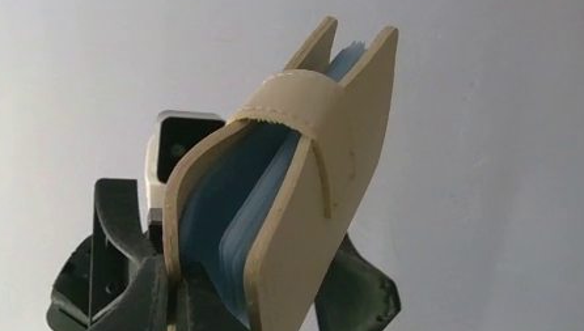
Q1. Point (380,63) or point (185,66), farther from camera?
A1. point (185,66)

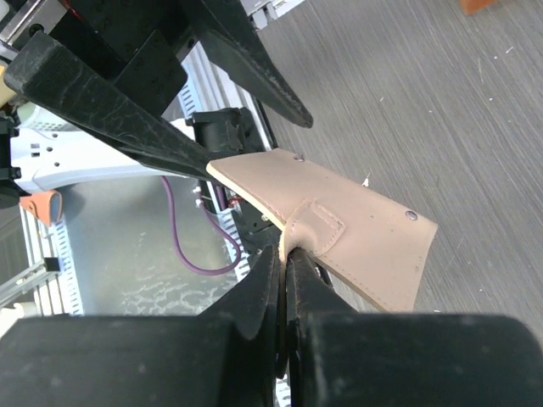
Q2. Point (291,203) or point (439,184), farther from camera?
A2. point (439,184)

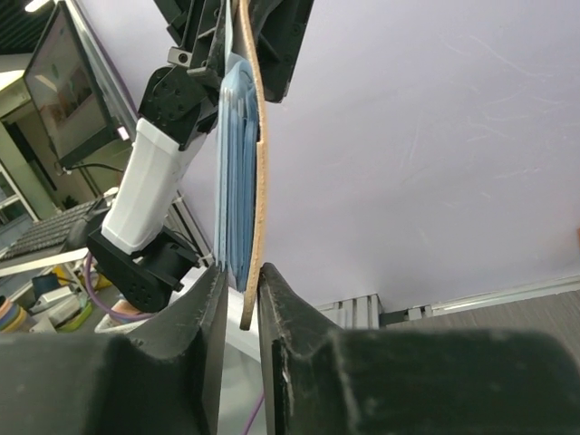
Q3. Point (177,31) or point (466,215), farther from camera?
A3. point (466,215)

